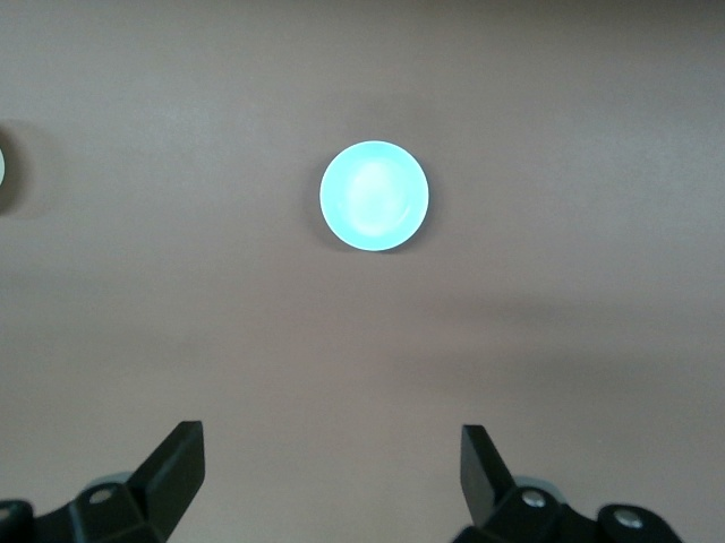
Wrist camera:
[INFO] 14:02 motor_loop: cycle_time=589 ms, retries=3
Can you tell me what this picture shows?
A bright turquoise round object sits on a plain greyish surface, with two black gripper fingers reaching in from the bottom and a sliver of something pale at the left edge.
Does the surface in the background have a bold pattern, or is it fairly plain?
It is fairly plain, with only soft shadows and faint smudgy variations in tone.
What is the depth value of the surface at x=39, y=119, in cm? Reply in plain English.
In camera coordinates, the surface at x=39, y=119 has a depth of 52.5 cm.
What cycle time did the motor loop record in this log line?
589 ms
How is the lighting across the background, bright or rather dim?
Rather dim, with soft shadows
